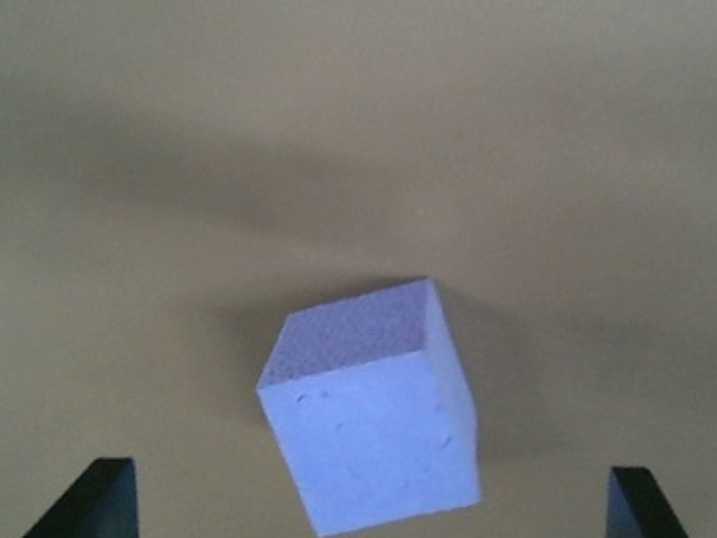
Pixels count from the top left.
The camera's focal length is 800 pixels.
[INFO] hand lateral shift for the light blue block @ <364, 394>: Left: 1 cm
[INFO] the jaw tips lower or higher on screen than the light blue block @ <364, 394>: Lower
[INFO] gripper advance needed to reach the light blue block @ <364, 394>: 10 cm
